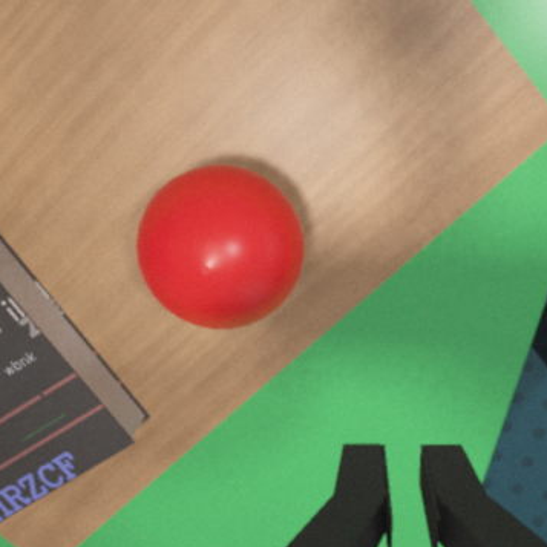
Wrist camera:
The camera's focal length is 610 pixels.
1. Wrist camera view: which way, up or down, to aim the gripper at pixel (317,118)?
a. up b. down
a.
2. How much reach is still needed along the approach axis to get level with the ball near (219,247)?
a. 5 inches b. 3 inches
b.
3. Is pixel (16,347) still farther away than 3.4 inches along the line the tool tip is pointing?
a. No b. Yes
b.
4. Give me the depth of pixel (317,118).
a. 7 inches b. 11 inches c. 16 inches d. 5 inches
b.
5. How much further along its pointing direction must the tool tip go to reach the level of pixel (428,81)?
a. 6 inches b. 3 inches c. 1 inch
a.
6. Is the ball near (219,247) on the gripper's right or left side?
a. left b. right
a.
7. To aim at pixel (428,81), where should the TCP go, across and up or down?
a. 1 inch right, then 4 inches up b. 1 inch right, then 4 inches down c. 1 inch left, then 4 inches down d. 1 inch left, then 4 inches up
a.
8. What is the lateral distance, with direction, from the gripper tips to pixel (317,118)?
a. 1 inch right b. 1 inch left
b.
